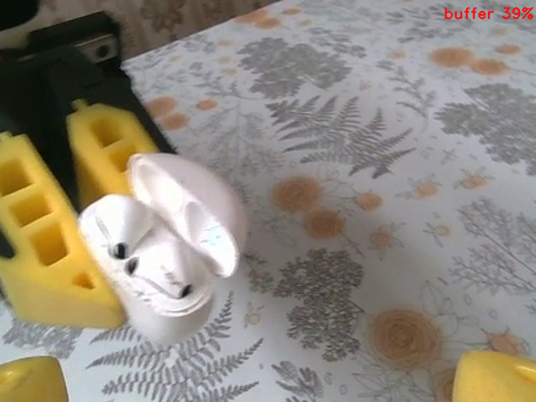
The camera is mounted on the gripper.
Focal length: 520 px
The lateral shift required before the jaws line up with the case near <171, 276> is 2.2 cm left.
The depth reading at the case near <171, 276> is 13.5 cm.
